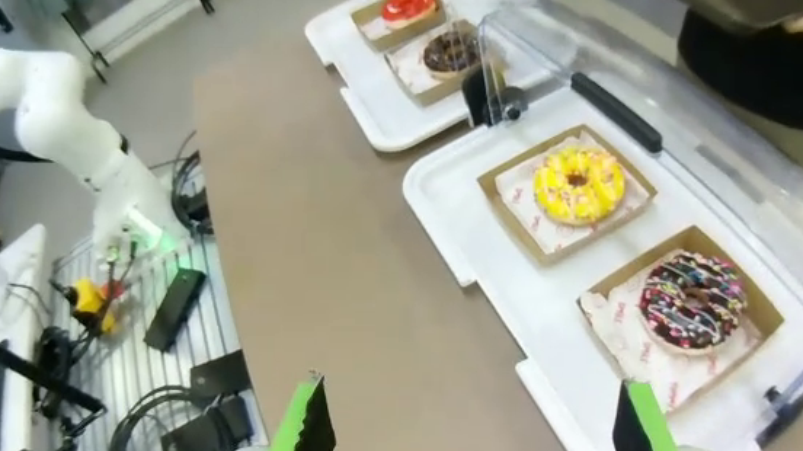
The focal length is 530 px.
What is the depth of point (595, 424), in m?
0.414
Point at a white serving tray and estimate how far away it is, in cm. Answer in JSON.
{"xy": [569, 377], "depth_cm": 44.3}
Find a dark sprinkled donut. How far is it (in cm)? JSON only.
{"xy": [693, 301], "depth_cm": 41.5}
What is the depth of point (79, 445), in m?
0.684
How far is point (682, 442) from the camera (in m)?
0.383
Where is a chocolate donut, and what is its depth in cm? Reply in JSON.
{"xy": [453, 51], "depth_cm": 72.0}
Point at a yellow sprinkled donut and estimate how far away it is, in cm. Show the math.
Position in the image: (579, 182)
Endpoints: (534, 186), (624, 186)
Span in pixels = 624 - 534 = 90 px
Actual span ≈ 9.3 cm
Depth = focal length · actual span / span in pixels = 530 · 9.3 / 90 = 54.8 cm
